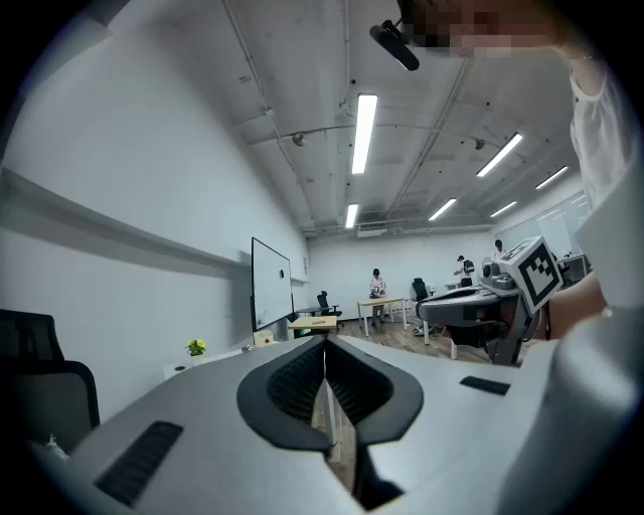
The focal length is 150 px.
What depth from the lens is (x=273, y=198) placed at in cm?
266.7

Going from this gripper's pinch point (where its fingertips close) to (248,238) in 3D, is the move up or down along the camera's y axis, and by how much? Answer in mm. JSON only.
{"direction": "up", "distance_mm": 285}

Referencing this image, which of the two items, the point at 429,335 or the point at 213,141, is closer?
the point at 213,141

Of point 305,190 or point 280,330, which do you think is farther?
point 305,190

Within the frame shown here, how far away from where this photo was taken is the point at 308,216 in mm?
4361

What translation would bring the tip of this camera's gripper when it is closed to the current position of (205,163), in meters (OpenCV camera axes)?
(-0.981, -0.851, 0.846)

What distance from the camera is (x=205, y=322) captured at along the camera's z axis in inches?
39.95

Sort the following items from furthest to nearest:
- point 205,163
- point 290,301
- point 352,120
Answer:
1. point 290,301
2. point 352,120
3. point 205,163

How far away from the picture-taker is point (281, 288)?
2.104m

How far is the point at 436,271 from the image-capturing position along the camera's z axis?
17.419ft

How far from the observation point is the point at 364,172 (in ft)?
10.130

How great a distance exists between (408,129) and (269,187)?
2702mm

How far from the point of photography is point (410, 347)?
244.4 cm

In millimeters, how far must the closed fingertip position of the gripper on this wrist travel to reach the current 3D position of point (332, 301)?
5685

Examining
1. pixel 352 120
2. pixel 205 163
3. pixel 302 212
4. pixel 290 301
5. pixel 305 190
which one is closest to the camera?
pixel 205 163

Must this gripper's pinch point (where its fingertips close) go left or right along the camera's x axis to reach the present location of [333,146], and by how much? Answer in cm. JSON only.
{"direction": "right", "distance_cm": 18.6}

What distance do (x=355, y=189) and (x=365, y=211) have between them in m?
1.317

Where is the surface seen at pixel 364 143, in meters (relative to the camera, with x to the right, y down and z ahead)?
(0.559, -1.528, 1.679)

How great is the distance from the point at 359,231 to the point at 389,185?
2.001 metres

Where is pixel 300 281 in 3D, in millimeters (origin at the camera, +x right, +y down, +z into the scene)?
(-642, 655, 4359)

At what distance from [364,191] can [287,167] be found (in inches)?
88.58

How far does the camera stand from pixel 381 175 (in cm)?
323.2

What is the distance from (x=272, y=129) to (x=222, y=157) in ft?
2.760

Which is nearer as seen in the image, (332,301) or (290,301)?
(290,301)

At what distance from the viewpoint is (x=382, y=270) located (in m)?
5.619

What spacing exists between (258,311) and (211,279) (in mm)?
520

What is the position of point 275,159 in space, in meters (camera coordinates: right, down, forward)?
(-0.771, -1.630, 2.163)
